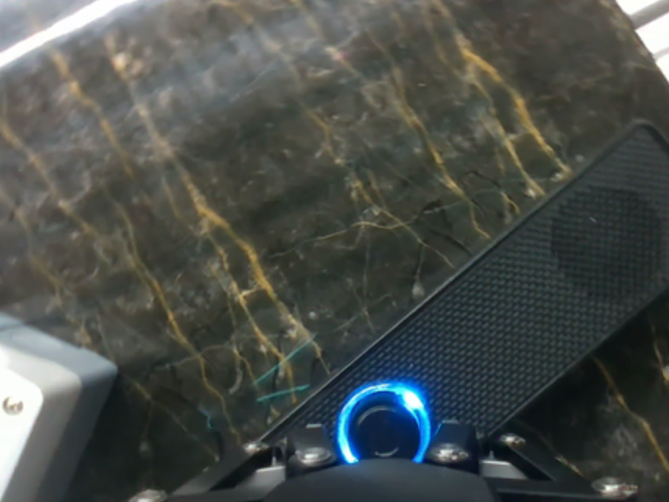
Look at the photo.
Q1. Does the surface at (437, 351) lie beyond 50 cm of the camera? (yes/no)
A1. No.

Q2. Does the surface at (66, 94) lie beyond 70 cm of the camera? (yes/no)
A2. No.

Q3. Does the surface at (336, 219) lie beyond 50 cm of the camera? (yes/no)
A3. No.

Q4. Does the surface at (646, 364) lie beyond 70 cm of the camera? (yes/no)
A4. No.

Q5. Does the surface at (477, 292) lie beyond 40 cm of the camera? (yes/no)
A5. No.

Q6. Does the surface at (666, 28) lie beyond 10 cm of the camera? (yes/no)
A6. Yes.

